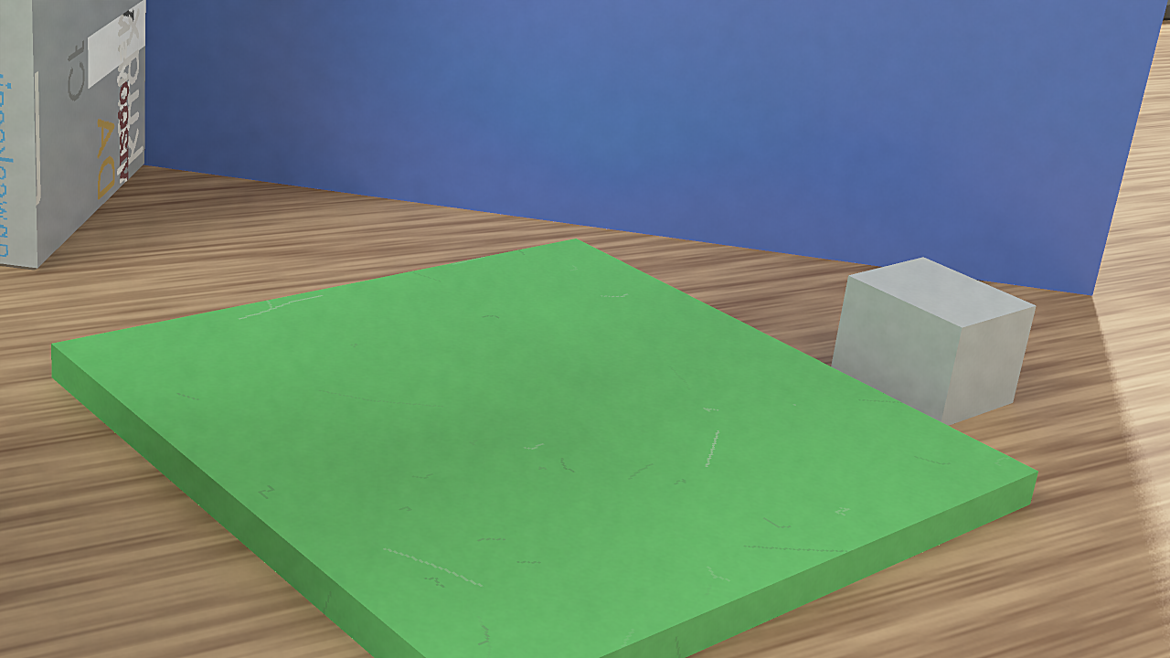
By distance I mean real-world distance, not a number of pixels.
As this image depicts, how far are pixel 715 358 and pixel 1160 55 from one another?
13.91 inches

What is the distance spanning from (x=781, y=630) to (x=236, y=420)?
81 millimetres

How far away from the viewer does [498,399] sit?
0.244m

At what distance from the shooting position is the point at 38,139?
0.275 meters

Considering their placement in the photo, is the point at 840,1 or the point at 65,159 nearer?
the point at 65,159

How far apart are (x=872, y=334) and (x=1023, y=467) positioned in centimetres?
3.9

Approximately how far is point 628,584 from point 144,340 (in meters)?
0.092

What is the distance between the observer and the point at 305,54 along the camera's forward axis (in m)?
0.326

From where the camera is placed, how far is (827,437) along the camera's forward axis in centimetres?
24.5

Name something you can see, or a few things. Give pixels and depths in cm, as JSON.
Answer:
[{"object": "tile", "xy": [535, 457], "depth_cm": 22.9}]

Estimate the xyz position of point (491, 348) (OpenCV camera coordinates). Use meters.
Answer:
(-0.015, 0.003, 0.261)

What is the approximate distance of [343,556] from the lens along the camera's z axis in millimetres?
200

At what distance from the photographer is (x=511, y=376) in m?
0.252

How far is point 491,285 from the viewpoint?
285mm

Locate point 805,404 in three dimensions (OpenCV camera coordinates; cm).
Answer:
(3.4, 1.2, 25.5)

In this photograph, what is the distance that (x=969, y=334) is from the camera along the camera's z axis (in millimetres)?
261

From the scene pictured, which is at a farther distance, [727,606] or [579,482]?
[579,482]

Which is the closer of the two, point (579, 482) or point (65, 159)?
point (579, 482)
